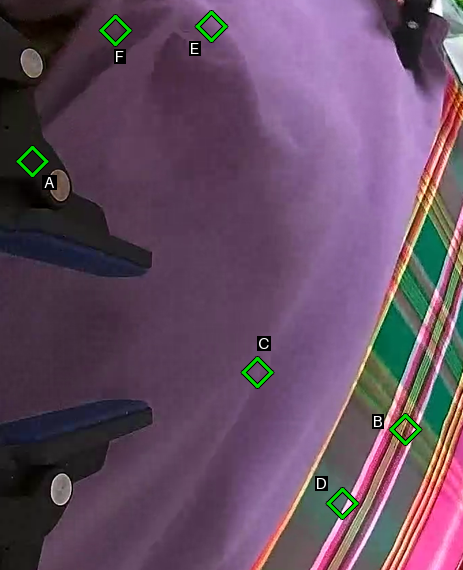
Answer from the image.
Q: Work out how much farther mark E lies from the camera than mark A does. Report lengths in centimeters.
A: About 8.0 centimeters
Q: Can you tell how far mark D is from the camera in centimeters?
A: About 20.1 centimeters
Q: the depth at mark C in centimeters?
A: About 16.3 centimeters
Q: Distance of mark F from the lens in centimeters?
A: About 12.8 centimeters
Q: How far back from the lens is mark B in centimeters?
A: About 23.7 centimeters
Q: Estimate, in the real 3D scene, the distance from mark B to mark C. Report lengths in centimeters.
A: About 13.5 centimeters
